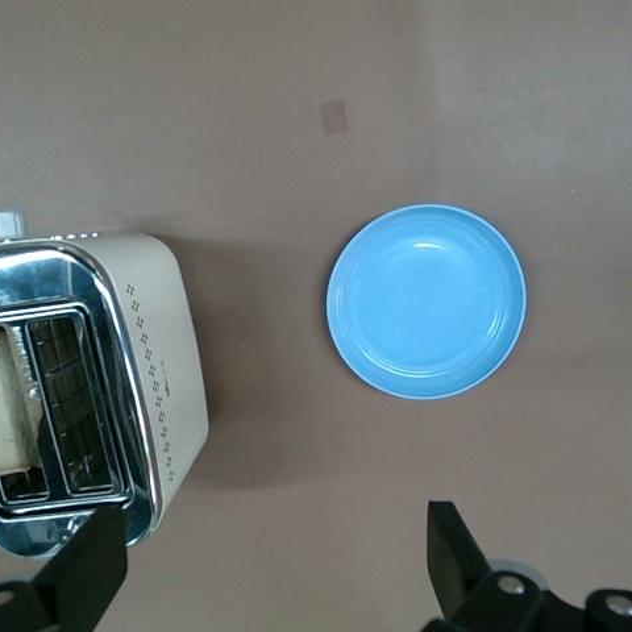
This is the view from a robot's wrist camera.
Scanning the photo from its left edge to its right, does the centre come after or before the toaster?
a: after
b: before

a

Which half of the photo could you skip when looking for the blue plate at column 427, row 302, right or left?
a: left
b: right

a

